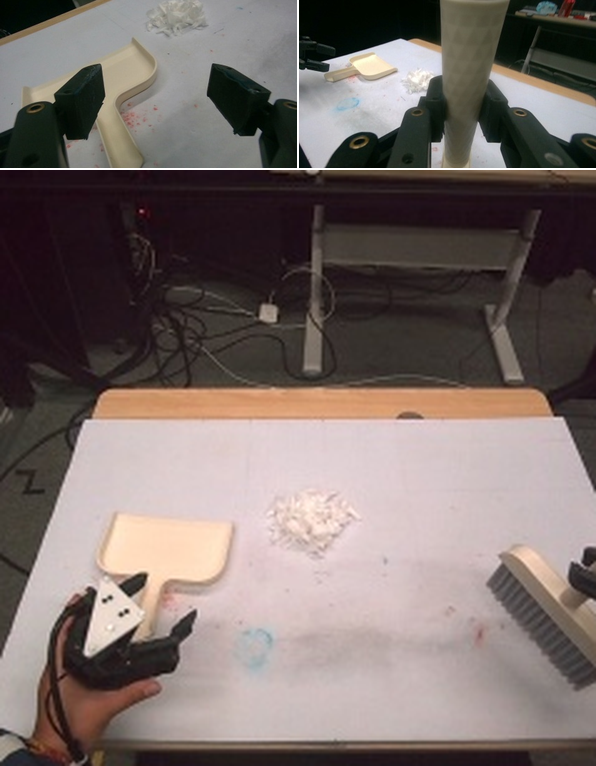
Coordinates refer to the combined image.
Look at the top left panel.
Seen from the camera, the pan at x=122, y=69 lies at a depth of 23 cm.
The camera sees the surface at x=80, y=122 at a depth of 8 cm.
Relative to the camera, the surface at x=51, y=44 sits at a depth of 31 cm.
